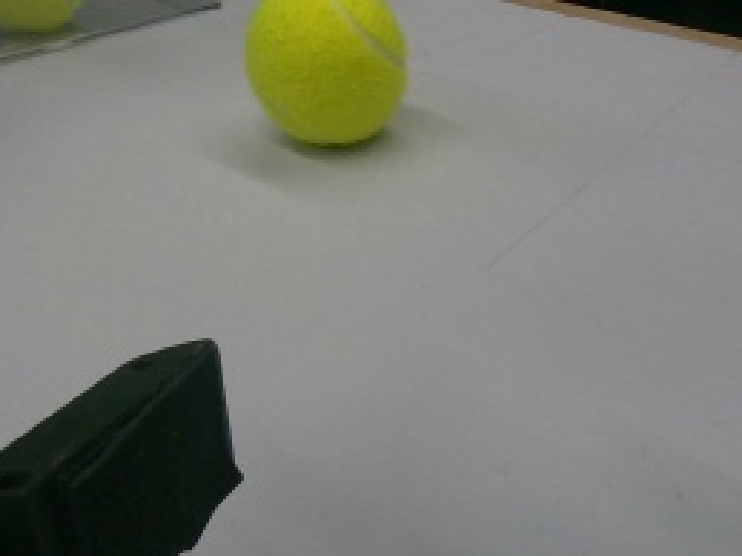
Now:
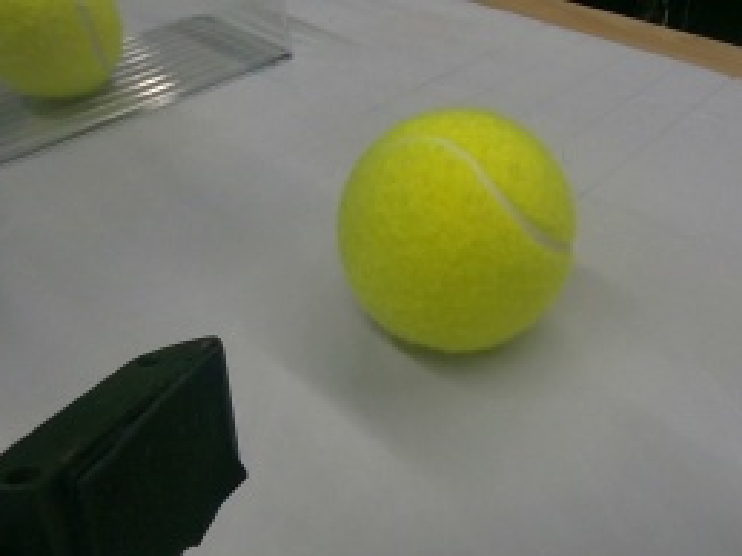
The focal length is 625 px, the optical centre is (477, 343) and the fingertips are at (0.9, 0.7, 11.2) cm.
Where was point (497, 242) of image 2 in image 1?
[343, 41]
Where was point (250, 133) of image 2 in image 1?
[186, 49]
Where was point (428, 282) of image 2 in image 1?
[301, 69]
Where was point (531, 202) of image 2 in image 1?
[366, 20]
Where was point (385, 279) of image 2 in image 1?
[274, 72]
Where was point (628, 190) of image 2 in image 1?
[473, 76]
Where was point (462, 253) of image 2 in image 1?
[320, 47]
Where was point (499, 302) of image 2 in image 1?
[349, 85]
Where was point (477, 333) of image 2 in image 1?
[338, 112]
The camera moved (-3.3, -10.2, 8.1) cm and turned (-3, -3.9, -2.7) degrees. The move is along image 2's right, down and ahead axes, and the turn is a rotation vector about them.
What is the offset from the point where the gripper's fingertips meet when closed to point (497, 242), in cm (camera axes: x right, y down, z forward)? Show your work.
Match in image 1: (343, 41)
Lens distortion: small
Corrected for the turn = (343, 41) rotated by (3, 3.9, 2.7) degrees = (399, -2)
Shift in y = -2 − 242 = -244 px
Pixels from centre = -2 − 343 = -345 px
Depth = (focal length × move down − pixels from centre × move ahead) ÷ shift = (625 × (-10.2) − (-345) × 8.1) ÷ (-244) = (-6375 − (-2794.5)) ÷ (-244) = -3580.5 ÷ (-244) = 14.7 cm
Right of the camera = (x − centre x) × depth ÷ focal length = (497 − 477) × 14.7 ÷ 625 = 0.5 cm
Down from the camera = (y − centre y) × depth ÷ focal length = (242 − 343) × 14.7 ÷ 625 = -2.4 cm
From the fingertips = (right, down, depth) − fingertips = (0.5, -2.4, 14.7) − (0.9, 0.7, 11.2) = (-0.4, -3.1, 3.5) cm
Would closing now pinch that exact spot? no
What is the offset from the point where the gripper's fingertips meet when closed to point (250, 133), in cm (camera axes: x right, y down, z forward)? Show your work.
Match in image 1: (186, 49)
Lens distortion: small
Corrected for the turn = (186, 49) rotated by (3, 3.9, 2.7) degrees = (244, 5)
Shift in y = 5 − 133 = -128 px
Pixels from centre = 5 − 343 = -338 px
Depth = (focal length × move down − pixels from centre × move ahead) ÷ shift = (625 × (-10.2) − (-338) × 8.1) ÷ (-128) = (-6375 − (-2737.8)) ÷ (-128) = -3637.2 ÷ (-128) = 28.4 cm
Right of the camera = (x − centre x) × depth ÷ focal length = (250 − 477) × 28.4 ÷ 625 = -10.3 cm
Down from the camera = (y − centre y) × depth ÷ focal length = (133 − 343) × 28.4 ÷ 625 = -9.5 cm
From the fingertips = (right, down, depth) − fingertips = (-10.3, -9.5, 28.4) − (0.9, 0.7, 11.2) = (-11.2, -10.2, 17.2) cm
Would closing now pinch that exact spot? no
